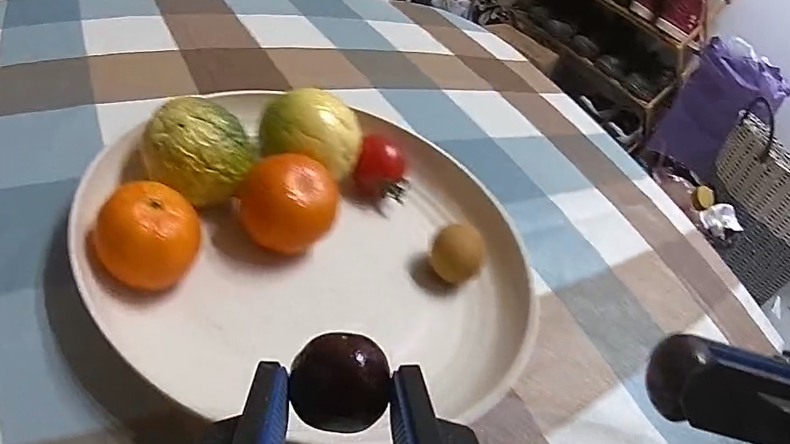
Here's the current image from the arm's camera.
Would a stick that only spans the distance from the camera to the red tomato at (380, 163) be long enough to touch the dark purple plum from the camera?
Yes
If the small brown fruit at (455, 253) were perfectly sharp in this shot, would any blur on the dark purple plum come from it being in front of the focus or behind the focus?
In front of the focus
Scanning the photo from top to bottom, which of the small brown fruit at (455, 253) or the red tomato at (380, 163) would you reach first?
The red tomato
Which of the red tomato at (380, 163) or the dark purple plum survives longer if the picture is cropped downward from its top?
The dark purple plum
